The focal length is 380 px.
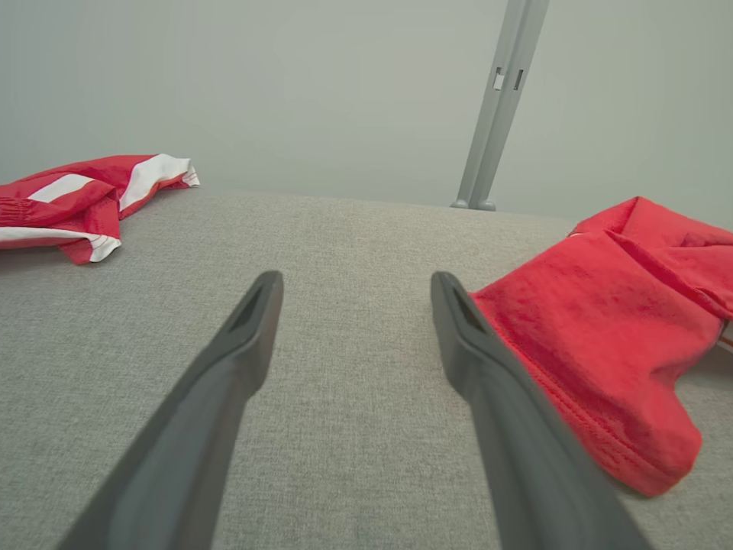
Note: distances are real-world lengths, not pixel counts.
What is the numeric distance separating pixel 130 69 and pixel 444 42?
49.4 centimetres

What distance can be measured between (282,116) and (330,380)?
52.5 centimetres

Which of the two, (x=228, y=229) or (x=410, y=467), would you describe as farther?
(x=228, y=229)

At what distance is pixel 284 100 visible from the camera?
59.5cm

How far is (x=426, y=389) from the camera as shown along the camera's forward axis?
0.730 ft

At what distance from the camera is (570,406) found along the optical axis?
20.5 centimetres

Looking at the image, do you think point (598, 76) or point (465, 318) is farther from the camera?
point (598, 76)

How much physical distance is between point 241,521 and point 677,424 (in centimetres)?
21.1

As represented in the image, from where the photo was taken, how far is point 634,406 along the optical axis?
189 mm

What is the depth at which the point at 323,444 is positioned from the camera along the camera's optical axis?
188 mm

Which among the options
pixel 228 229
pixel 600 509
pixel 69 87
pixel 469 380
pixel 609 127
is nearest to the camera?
pixel 600 509

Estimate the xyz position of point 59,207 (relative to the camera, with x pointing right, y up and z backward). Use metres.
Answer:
(-0.248, 0.054, -0.279)

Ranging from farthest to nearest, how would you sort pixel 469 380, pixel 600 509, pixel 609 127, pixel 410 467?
1. pixel 609 127
2. pixel 410 467
3. pixel 469 380
4. pixel 600 509

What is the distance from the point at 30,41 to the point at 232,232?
0.524m

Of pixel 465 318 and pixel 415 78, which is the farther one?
pixel 415 78

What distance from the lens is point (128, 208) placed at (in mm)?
344

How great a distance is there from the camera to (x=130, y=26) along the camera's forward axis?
506 millimetres

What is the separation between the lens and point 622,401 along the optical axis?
0.627ft

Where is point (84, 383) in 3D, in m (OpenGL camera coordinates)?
(-0.156, -0.060, -0.195)

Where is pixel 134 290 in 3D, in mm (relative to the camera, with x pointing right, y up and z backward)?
(-165, -11, -255)

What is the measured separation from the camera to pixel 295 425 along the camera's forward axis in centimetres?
19.3

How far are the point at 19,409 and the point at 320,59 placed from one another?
0.574 metres

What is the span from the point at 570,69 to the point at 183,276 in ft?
2.233
